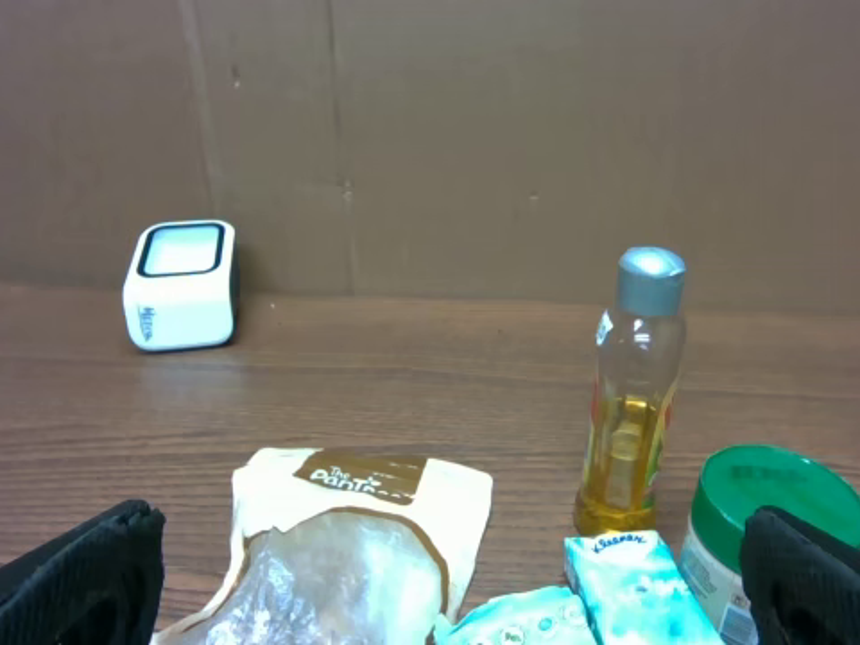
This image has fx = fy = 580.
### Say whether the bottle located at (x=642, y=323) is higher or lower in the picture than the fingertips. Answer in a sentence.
In the picture, the bottle located at (x=642, y=323) appears higher than the fingertips.

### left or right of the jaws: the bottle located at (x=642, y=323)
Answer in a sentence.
Aligning the TCP with the bottle located at (x=642, y=323) requires a shift to the right.

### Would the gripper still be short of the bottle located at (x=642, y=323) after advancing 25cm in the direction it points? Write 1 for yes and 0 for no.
0

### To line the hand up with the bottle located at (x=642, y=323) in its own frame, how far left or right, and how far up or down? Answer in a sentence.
In the tool frame, pointing the fingers straight at the bottle located at (x=642, y=323) calls for a shift of 8.3cm to the right and 4.5cm down.

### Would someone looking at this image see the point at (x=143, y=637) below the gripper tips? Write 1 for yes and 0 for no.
1.

